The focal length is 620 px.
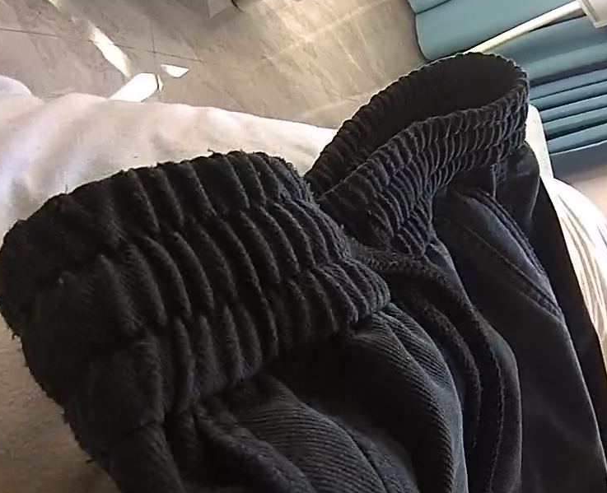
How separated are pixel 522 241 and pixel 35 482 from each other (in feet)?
1.08

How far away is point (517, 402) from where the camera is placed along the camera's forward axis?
332 millimetres

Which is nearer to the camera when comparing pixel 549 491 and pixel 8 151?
pixel 8 151

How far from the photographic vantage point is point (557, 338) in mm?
367

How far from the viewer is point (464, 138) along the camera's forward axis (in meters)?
0.34

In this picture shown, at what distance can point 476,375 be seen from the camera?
26.3cm

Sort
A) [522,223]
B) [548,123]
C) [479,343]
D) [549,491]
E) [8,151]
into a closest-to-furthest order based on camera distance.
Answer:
[8,151], [479,343], [549,491], [522,223], [548,123]

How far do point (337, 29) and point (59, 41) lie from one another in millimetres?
935

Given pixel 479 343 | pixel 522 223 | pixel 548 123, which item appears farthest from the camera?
pixel 548 123

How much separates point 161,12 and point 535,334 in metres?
1.14

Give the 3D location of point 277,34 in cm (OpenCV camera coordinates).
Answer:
(-7.9, -54.8, 152.1)

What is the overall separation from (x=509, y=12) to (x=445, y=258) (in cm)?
193.1

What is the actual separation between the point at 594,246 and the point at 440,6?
1.69 m

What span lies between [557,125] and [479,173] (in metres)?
1.71

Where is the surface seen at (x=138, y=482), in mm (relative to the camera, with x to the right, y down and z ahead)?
(-24, 32, 79)

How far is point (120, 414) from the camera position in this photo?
0.08 meters

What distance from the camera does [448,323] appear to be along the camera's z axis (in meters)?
0.26

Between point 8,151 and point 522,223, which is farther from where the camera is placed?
point 522,223

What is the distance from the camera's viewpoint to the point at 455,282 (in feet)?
0.93

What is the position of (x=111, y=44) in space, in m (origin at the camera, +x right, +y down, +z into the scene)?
(-0.377, -0.402, 1.116)

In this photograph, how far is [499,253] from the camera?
0.36 metres

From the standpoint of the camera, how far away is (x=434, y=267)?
0.896ft

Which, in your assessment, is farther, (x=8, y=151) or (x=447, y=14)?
(x=447, y=14)
